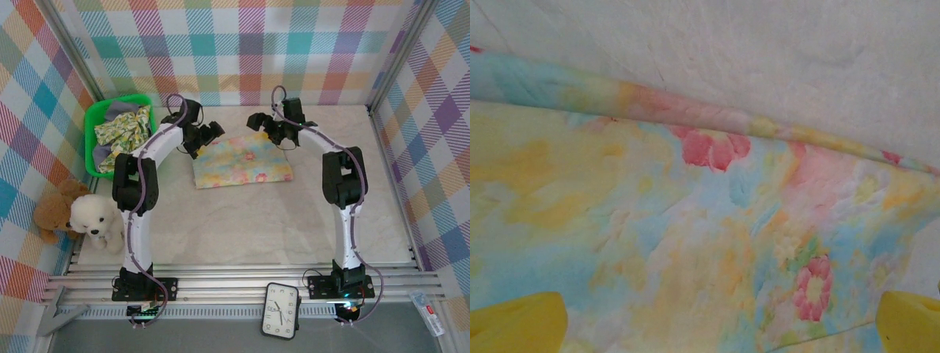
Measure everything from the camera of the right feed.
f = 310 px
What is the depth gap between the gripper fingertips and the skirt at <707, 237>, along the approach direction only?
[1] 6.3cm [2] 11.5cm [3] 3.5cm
1
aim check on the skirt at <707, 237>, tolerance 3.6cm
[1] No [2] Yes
2
